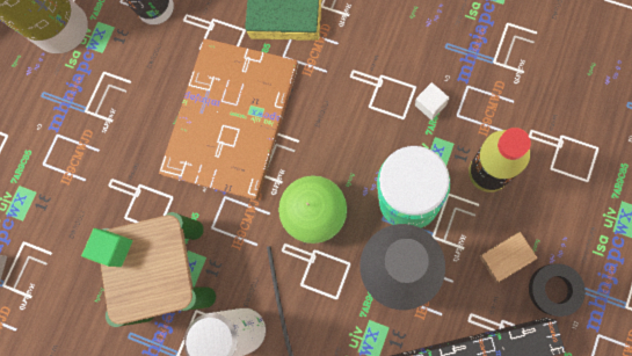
1. camera to the point at [590, 139] distance pls
Report lengths in inches. A rough figure will do. Tell me briefly.
26 in or so.
2. camera to the cube at [431, 101] distance pls
Report lengths in inches. A rough figure will do. Tell me briefly.
26 in or so.
3. camera to the point at [200, 138] distance pls
Report lengths in inches. A rough figure will do. Tell me briefly.
28 in or so.
4. camera to the book at [230, 118] distance pls
Report lengths in inches. A rough figure will do. Tell me briefly.
28 in or so.
5. camera to the point at [480, 165] distance pls
Report lengths in inches. A rough figure will do. Tell me briefly.
23 in or so.
6. camera to the block at [508, 256] distance pls
Report lengths in inches. A rough figure will do. Tell me briefly.
25 in or so.
7. How much extra depth does the point at [450, 264] have over the point at [423, 175] in inches? A rough figure will do. Tell me briefly.
Depth difference is 5 in.
